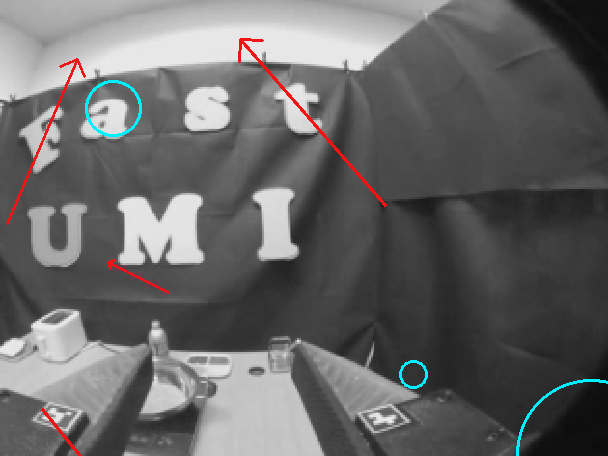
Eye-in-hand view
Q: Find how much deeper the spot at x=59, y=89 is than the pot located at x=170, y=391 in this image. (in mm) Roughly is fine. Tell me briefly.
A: About 324 millimetres further away.
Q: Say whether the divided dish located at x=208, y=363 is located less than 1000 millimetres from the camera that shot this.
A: Yes.
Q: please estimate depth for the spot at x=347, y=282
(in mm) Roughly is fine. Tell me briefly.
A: Roughly 1123 millimetres.
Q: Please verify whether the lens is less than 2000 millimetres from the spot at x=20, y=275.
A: Yes.
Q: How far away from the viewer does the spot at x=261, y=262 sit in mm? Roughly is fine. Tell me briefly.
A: Approximately 1065 millimetres.
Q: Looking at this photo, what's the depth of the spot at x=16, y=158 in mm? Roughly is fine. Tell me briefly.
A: 759 millimetres.
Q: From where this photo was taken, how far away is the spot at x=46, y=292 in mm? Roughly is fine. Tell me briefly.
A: Roughly 783 millimetres.
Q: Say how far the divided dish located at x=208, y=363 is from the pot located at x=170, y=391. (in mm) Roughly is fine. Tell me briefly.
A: Looks like 238 millimetres.
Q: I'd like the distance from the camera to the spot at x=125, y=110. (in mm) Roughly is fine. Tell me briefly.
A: Approximately 988 millimetres.
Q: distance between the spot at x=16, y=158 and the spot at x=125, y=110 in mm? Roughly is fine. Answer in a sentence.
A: It comes to 660 millimetres.
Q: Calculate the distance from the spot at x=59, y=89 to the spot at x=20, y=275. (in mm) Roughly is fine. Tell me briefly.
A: 1155 millimetres or so.
